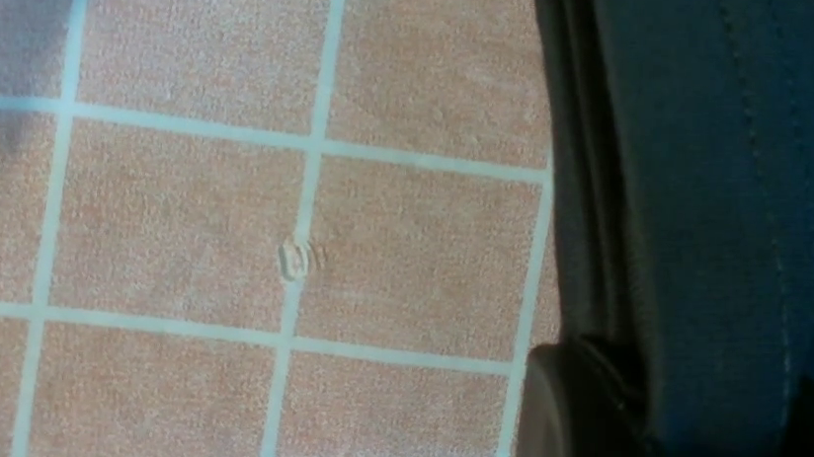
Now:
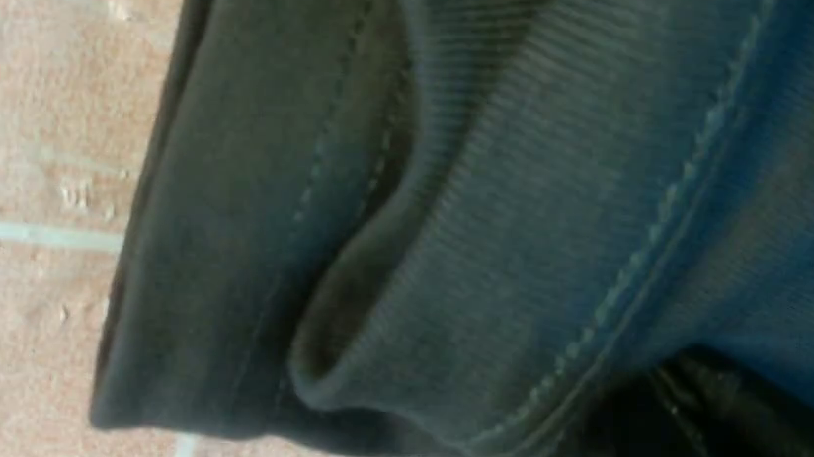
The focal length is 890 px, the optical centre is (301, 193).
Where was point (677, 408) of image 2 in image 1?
on the gripper
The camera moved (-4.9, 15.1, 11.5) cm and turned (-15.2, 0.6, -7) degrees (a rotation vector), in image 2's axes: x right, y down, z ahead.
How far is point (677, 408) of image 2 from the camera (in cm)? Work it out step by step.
In image 1: it moves with the camera, so can't triangulate
Estimated depth ≈ 9.6 cm
